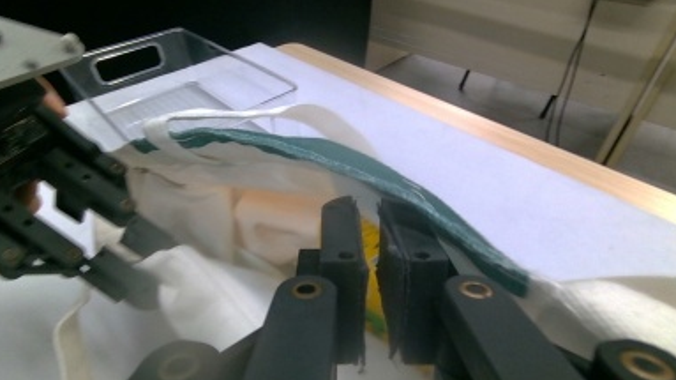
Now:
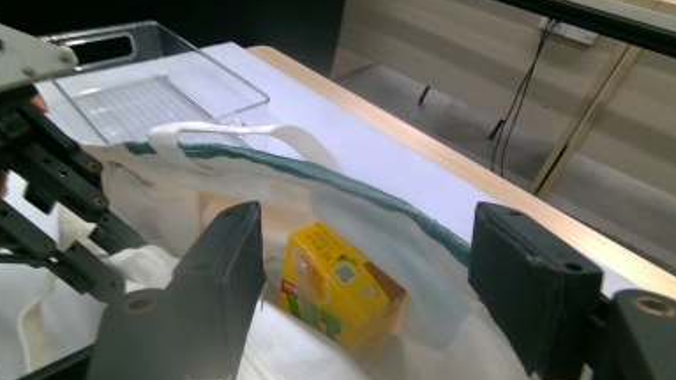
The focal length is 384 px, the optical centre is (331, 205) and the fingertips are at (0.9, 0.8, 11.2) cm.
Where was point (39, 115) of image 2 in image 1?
[56, 119]
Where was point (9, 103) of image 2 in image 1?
[17, 103]
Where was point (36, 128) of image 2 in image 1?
[54, 132]
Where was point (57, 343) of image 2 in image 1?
[101, 354]
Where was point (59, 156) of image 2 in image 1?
[81, 160]
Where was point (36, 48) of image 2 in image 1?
[37, 39]
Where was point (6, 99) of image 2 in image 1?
[11, 98]
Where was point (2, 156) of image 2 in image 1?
[24, 164]
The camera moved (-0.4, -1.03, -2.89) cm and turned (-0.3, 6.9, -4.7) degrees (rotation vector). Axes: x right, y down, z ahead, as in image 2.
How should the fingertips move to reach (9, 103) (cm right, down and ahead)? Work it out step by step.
In image 1: (17, 103)
Lens distortion: small
Corrected for the turn = (17, 103) rotated by (0.3, -6.9, 4.7) degrees = (-58, 58)
Disparity in x = -58 - 9 = -67 px
Pixels from centre = -58 - 331 = -389 px
Depth = (focal length * move right - pixels from centre * move ahead) / disparity = (384 * (-0.4) - (-389) * (-2.89)) / (-67) = (-153.6 - 1124.21) / (-67) = -1277.81 / (-67) = 19.1 cm
Right of the camera ≈ -16.2 cm
Down from the camera ≈ -5.1 cm
From the fingertips = (right, down, depth) - fingertips = (-16.2, -5.1, 19.1) - (0.9, 0.8, 11.2) = (-17.1, -5.9, 7.9) cm
Would closing now pinch that exact spot? no
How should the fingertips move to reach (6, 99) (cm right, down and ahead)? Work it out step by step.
In image 1: (11, 98)
Lens distortion: small
Corrected for the turn = (11, 98) rotated by (0.3, -6.9, 4.7) degrees = (-65, 52)
Disparity in x = -65 - 6 = -71 px
Pixels from centre = -65 - 331 = -396 px
Depth = (focal length * move right - pixels from centre * move ahead) / disparity = (384 * (-0.4) - (-396) * (-2.89)) / (-71) = (-153.6 - 1144.44) / (-71) = -1298.04 / (-71) = 18.3 cm
Right of the camera ≈ -15.7 cm
Down from the camera ≈ -5.1 cm
From the fingertips = (right, down, depth) - fingertips = (-15.7, -5.1, 18.3) - (0.9, 0.8, 11.2) = (-16.6, -5.9, 7.1) cm
Would closing now pinch that exact spot? no
